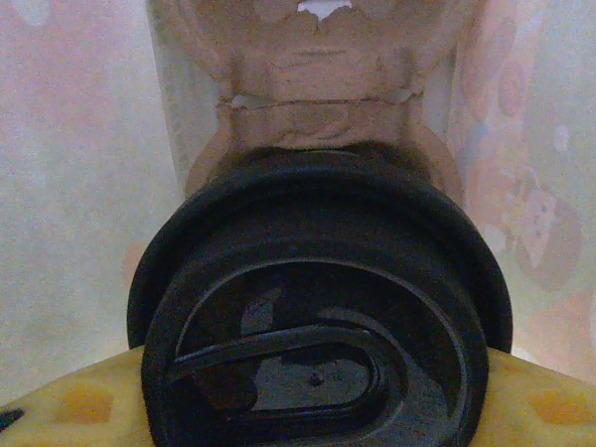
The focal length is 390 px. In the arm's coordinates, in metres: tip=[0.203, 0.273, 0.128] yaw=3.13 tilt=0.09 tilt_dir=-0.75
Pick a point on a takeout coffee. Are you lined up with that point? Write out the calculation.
Takeout coffee: at (318, 285)
Going straight down, the gripper lands at: (327, 369)
Error right in the image: about -0.001 m
Error up in the image: about 0.026 m
Image right, in the arm's axes = (cos(yaw), sin(yaw)) = (cos(3.13), sin(3.13)) = (-1.000, 0.012)
Image up, in the arm's axes = (-sin(yaw), cos(yaw)) = (-0.012, -1.000)
Move = error right * image right + error up * image up = -0.001 * (-1.000, 0.012) + 0.026 * (-0.012, -1.000) = (0.001, -0.026) m
Goal = tip + move = (0.203, 0.273) + (0.001, -0.026) = (0.204, 0.247) m
Length of the move = sqrt(0.001^2 + (-0.026)^2) = 0.026 m
Lined up (within 0.02 m)? 0.026 >= 0.02, so no
